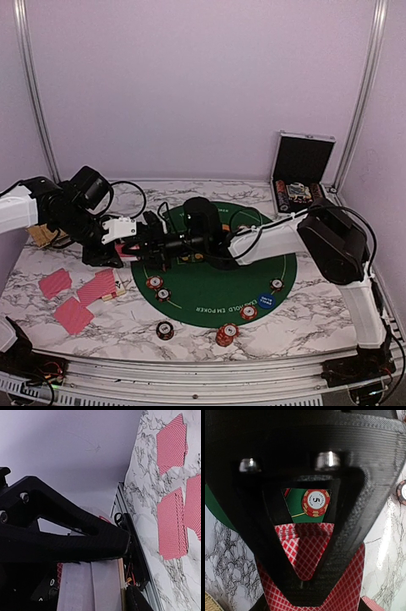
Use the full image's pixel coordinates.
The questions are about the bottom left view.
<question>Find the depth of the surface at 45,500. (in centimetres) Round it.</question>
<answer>Around 12cm.</answer>
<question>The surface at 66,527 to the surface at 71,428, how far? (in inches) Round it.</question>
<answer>~17in</answer>
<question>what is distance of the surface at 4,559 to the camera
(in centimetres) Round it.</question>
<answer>The depth is 9cm.</answer>
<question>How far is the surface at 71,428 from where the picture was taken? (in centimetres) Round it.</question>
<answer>47cm or so.</answer>
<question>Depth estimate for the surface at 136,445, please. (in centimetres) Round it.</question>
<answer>It's about 46cm away.</answer>
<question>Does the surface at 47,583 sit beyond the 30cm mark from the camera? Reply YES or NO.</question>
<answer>NO.</answer>
